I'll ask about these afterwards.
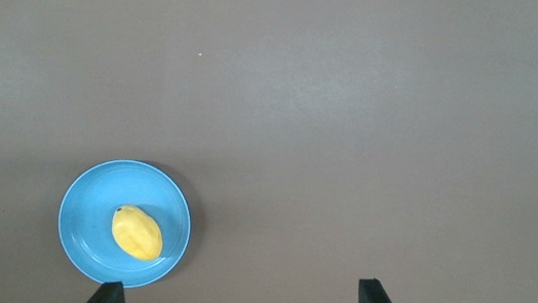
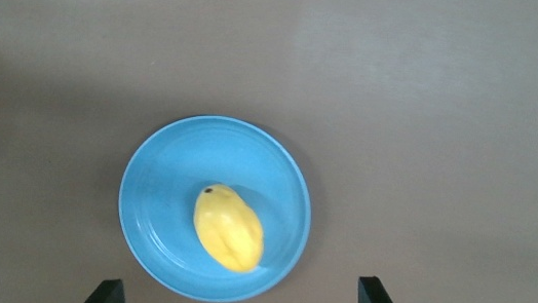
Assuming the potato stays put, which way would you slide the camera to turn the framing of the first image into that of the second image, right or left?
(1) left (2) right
1
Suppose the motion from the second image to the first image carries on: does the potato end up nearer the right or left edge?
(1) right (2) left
2
